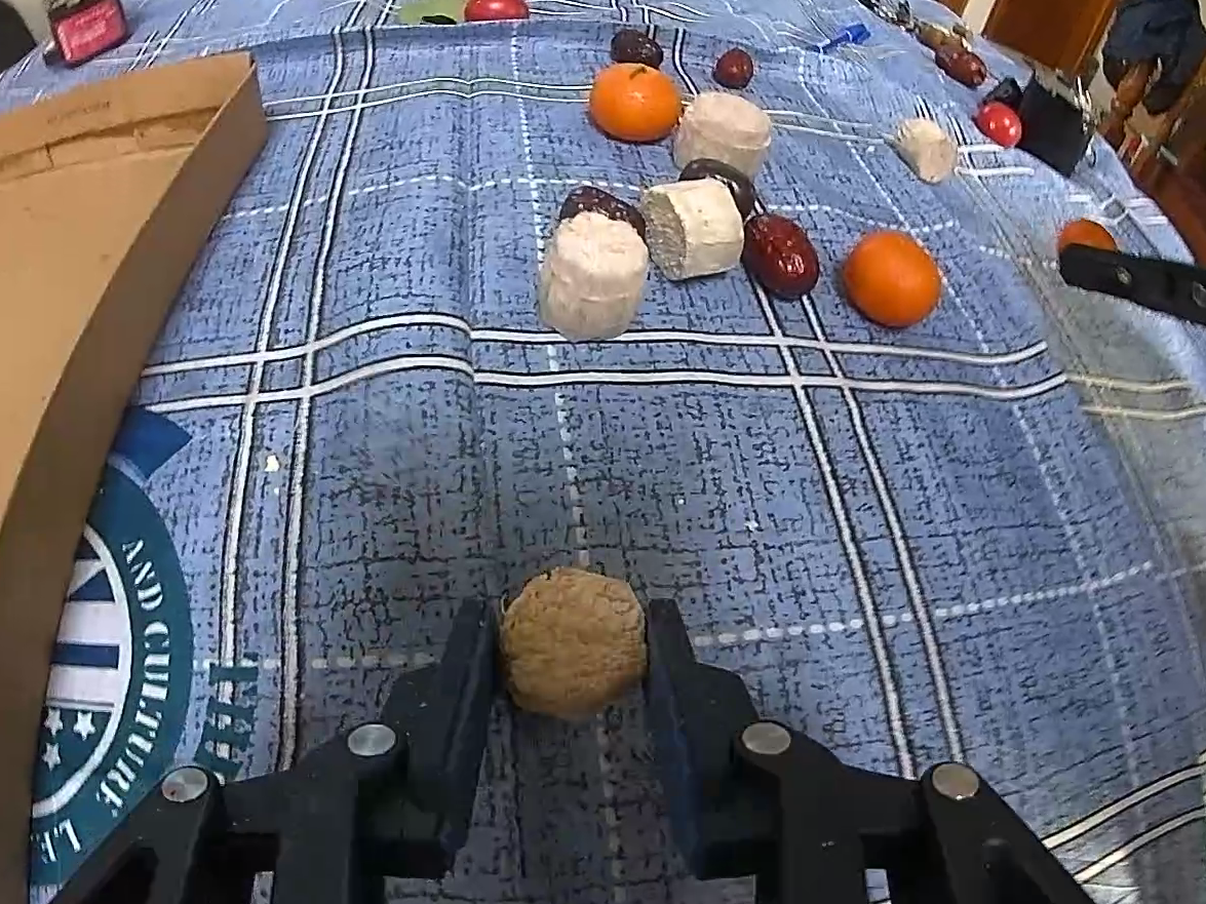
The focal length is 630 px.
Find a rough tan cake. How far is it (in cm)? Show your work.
Location: (572, 652)
Edges: (573, 566), (573, 720)
Size in pixels = 720 - 566 = 154 px
Real size ≈ 2.9 cm
Distance from the camera = focal length × real size / size in pixels = 630 × 2.9 / 154 = 11.9 cm
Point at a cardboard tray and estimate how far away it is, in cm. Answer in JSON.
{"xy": [90, 337], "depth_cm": 12.0}
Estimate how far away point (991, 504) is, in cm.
15.5
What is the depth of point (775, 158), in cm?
23.4
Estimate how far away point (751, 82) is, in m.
0.277
